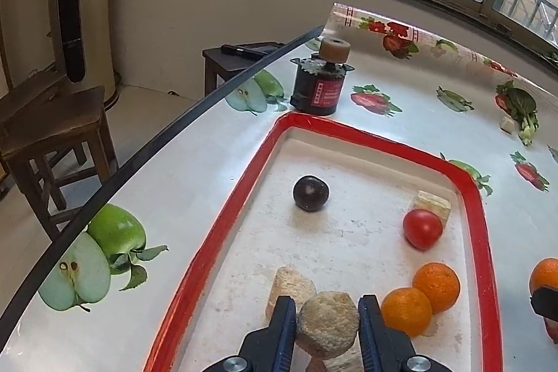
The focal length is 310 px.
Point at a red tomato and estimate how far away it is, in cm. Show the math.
Location: (421, 224)
Opposite edges: (409, 242), (433, 213)
Size in the image = √((433 − 409)² + (242 − 213)²) = 38 px
True size ≈ 3.1 cm
Depth = focal length × true size / size in the image = 310 × 3.1 / 38 = 25.3 cm
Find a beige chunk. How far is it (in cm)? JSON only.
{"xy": [328, 318], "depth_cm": 11.2}
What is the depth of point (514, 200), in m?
0.346
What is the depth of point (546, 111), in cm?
55.3
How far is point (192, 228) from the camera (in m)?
0.217
